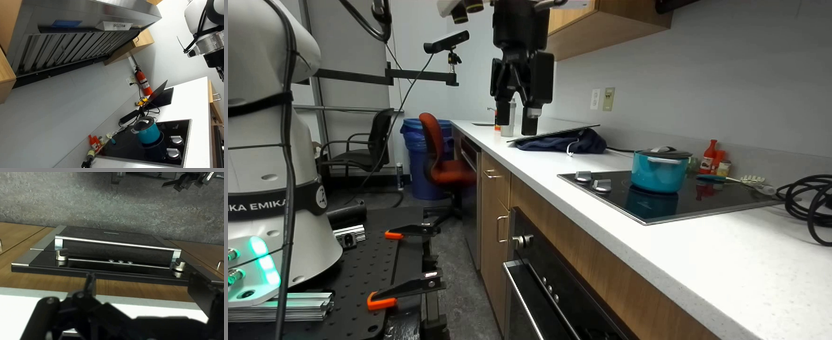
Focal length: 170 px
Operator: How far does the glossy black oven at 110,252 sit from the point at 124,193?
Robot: 65.6 cm.
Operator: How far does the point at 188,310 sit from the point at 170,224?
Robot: 98.4 cm.
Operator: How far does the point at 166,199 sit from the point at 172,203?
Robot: 5.3 cm.
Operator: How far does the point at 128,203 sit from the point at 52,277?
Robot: 86.4 cm.
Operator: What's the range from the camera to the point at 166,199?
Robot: 117.0 cm.
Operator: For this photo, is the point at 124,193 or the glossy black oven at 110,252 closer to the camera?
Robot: The glossy black oven at 110,252.
